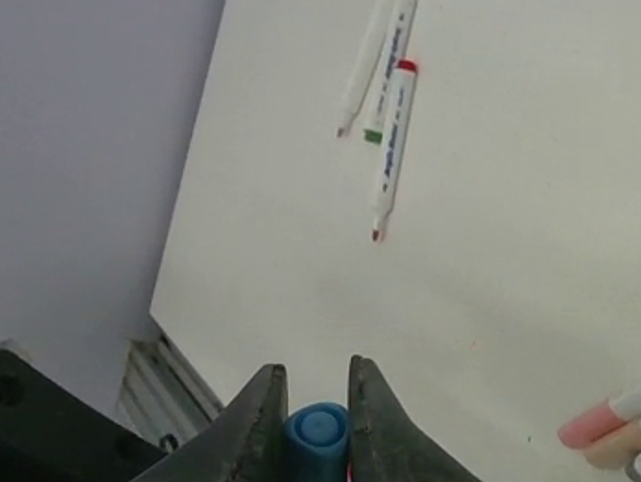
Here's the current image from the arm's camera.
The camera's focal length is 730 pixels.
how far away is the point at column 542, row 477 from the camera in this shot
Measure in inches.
13
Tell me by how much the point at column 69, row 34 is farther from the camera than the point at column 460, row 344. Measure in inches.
12
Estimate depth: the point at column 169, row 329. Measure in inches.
28
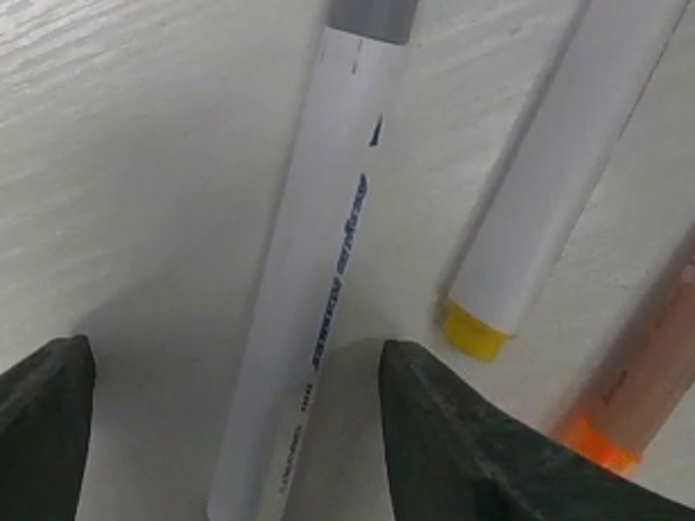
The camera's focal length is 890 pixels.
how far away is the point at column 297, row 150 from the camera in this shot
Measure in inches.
5
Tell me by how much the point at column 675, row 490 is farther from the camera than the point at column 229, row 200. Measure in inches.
1
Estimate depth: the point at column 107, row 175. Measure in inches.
5
